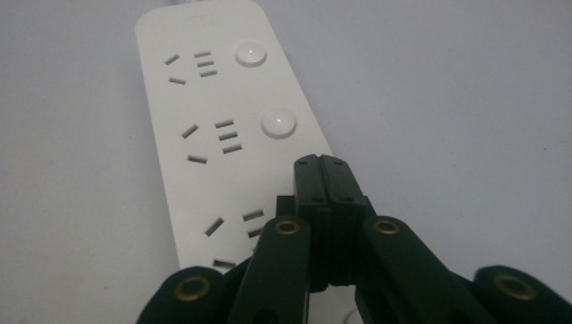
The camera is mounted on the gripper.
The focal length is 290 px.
- How far into the scene is the strip located at 204,154, counting from the camera, in cm? Digits only.
= 11.6
- Depth of point 418,231 from the viewer, in cm? Digits only.
= 14.0
- Next: point 319,153 or point 116,84, which is closer to the camera?
= point 319,153
